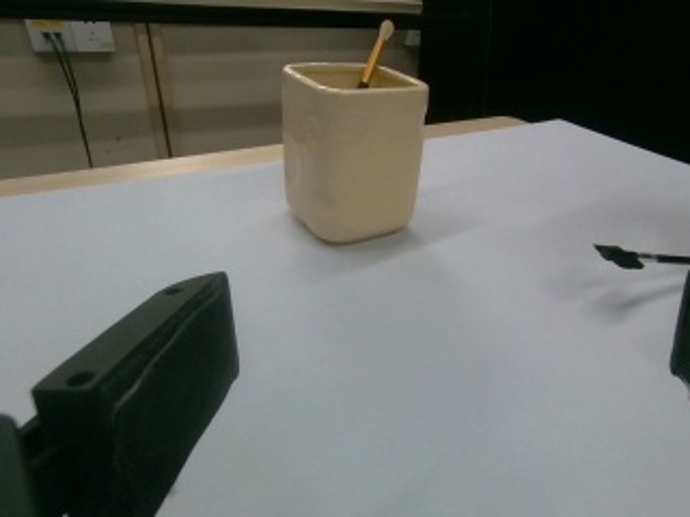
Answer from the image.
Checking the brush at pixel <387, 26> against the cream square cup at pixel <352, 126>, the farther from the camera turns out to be the brush.
